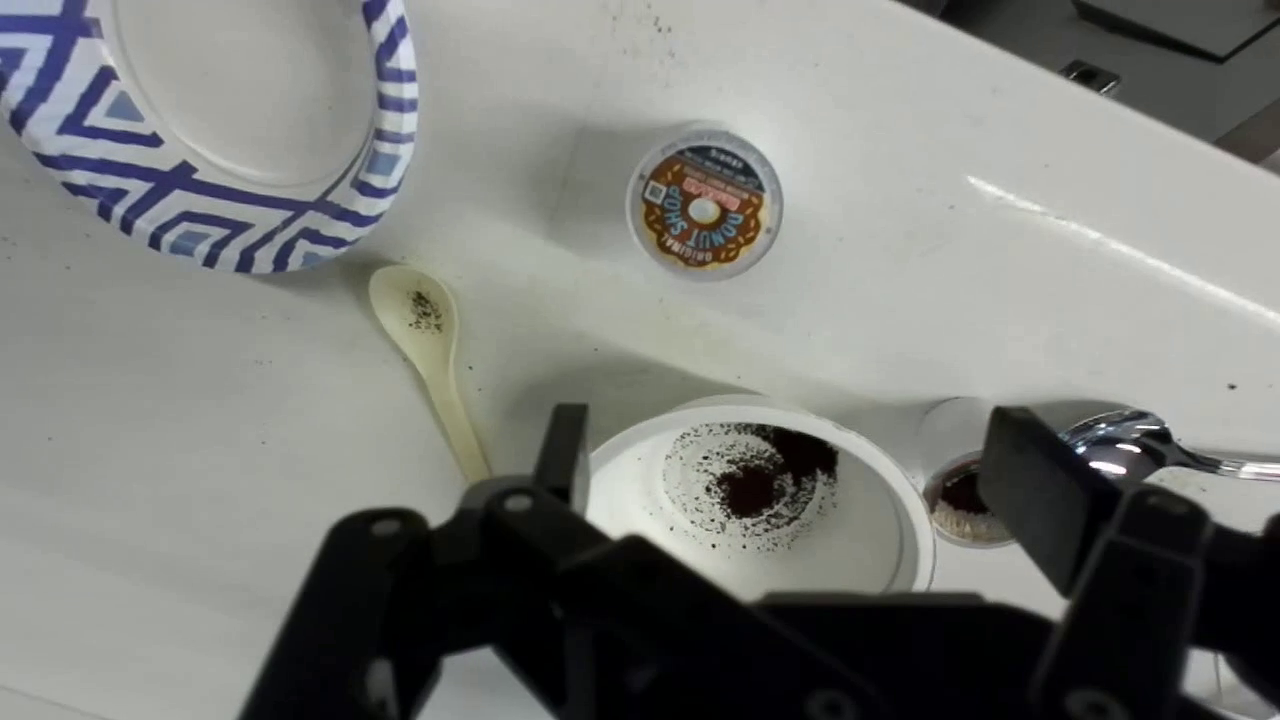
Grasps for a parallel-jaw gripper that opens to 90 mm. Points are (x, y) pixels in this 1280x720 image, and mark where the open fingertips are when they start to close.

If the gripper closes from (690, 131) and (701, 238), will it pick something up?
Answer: No

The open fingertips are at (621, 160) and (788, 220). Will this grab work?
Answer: Yes

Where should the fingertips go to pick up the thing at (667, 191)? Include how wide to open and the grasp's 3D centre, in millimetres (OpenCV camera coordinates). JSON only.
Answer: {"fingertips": [[607, 170], [809, 204]], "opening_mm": 71, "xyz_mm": [22, -61, 255]}

